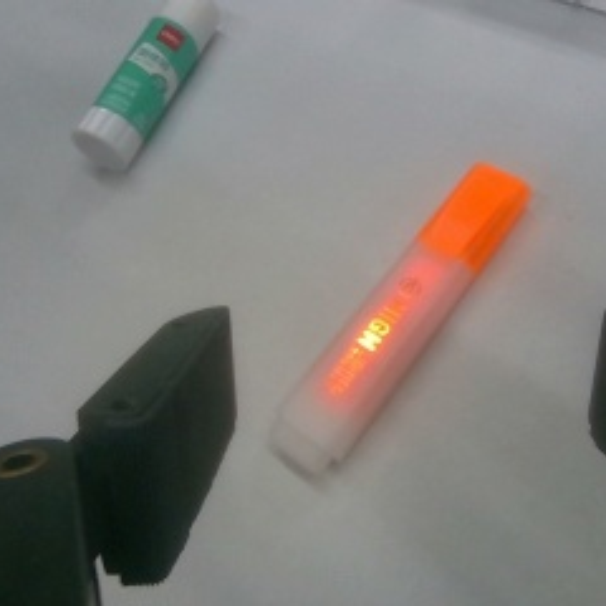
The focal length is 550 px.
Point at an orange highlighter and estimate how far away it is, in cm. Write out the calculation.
Pixel: (400, 314)
Endpoints: (294, 460), (504, 172)
Apparent size = √((504 − 294)² + (460 − 172)²) = 356 px
Real size ≈ 11.9 cm
Depth = focal length × real size ÷ apparent size = 550 × 11.9 ÷ 356 = 18.4 cm
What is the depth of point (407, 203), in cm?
21.0
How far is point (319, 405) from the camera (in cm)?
16.5
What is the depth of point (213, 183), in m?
0.233
